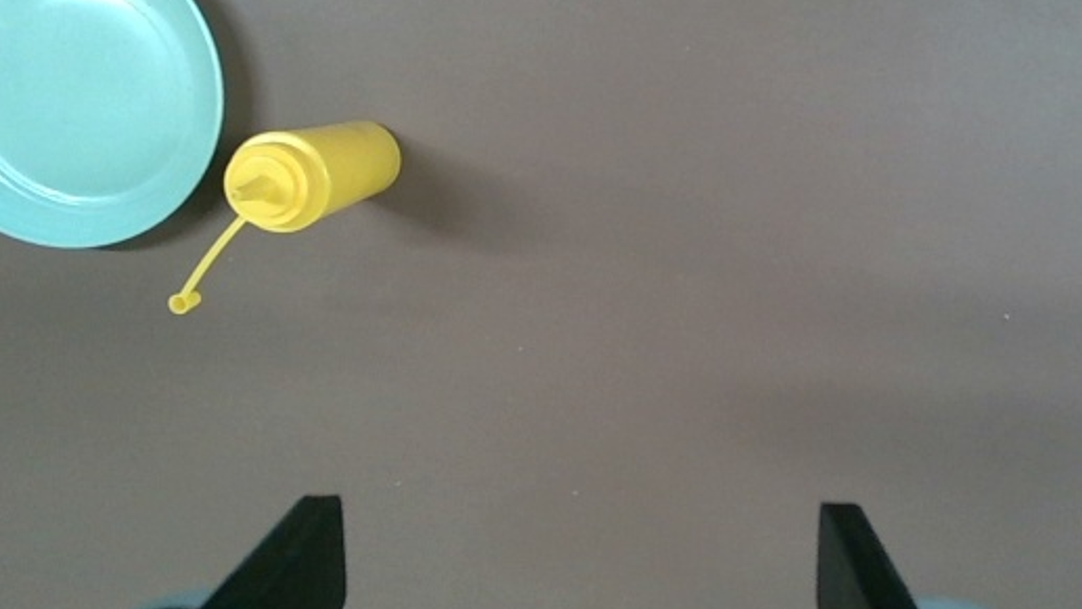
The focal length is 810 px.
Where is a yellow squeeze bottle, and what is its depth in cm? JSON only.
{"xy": [289, 178], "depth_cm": 37.0}
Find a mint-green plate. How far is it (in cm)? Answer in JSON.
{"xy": [95, 76], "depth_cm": 49.6}
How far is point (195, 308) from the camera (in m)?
0.529
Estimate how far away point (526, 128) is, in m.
0.509
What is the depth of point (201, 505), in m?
0.555
